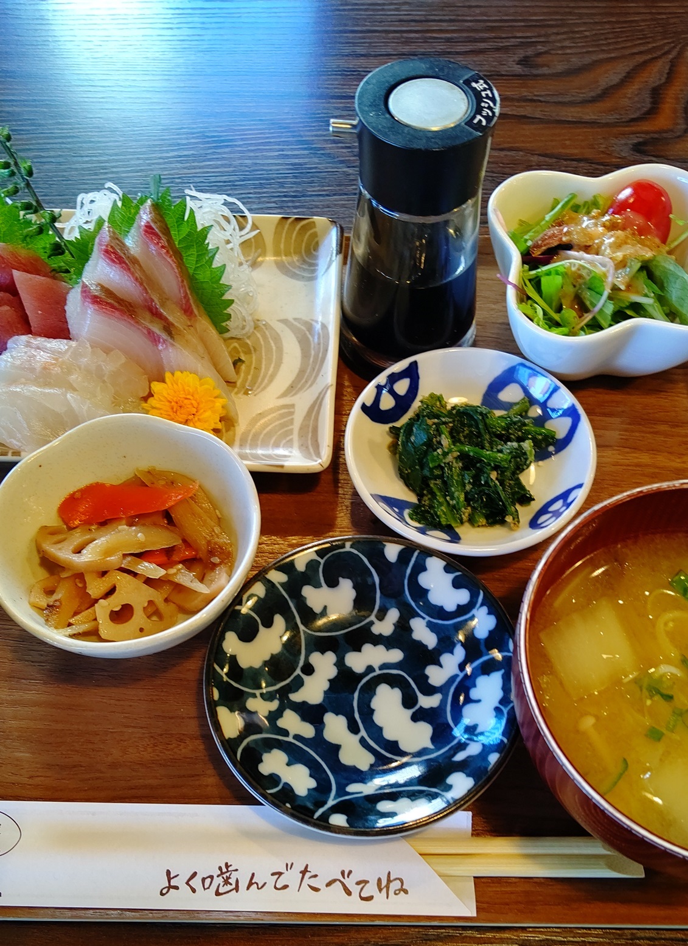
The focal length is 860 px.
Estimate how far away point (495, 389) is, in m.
0.39
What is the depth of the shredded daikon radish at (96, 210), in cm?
46.4
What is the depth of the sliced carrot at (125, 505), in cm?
35.0
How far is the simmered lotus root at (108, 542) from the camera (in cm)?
33.9
